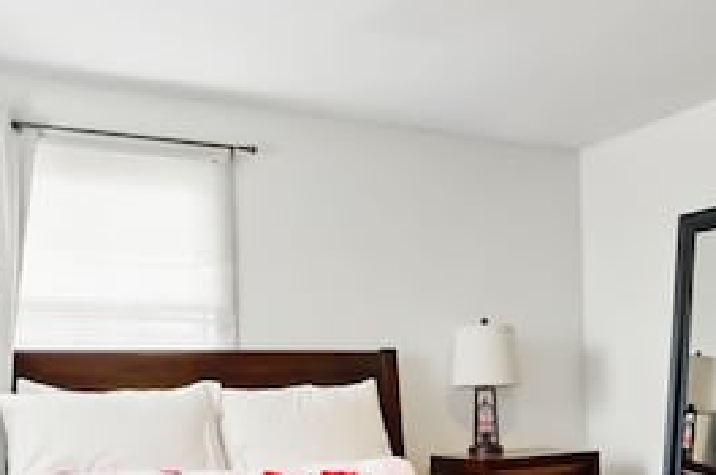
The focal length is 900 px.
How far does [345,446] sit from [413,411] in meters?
0.80

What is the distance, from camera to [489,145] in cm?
463

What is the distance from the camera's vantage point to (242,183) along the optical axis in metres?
4.02

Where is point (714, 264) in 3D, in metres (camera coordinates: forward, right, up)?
(3.89, 1.57, -0.12)

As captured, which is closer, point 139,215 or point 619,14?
point 619,14

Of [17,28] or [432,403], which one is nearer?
[17,28]

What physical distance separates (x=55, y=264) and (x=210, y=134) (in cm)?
86

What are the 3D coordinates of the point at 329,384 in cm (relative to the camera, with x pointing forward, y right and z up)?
(388, -12, -64)

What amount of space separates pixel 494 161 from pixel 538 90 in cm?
78

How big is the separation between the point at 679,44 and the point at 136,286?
7.54ft

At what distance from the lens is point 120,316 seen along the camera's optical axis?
3.68 metres

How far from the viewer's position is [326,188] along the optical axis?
418cm

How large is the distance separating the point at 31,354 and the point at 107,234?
0.58m

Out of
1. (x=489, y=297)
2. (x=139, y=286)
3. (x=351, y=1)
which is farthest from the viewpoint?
(x=489, y=297)

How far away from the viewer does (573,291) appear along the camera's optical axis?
469 centimetres

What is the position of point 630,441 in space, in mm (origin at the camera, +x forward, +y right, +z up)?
(4287, 1353, -1006)

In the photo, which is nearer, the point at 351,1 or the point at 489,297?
the point at 351,1

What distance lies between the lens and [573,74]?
12.1 ft

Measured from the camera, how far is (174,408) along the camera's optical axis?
328cm

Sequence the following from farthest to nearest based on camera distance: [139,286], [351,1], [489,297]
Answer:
1. [489,297]
2. [139,286]
3. [351,1]

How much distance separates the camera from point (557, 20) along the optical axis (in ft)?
10.4

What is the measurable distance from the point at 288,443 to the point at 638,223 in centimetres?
212

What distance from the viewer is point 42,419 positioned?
10.2ft
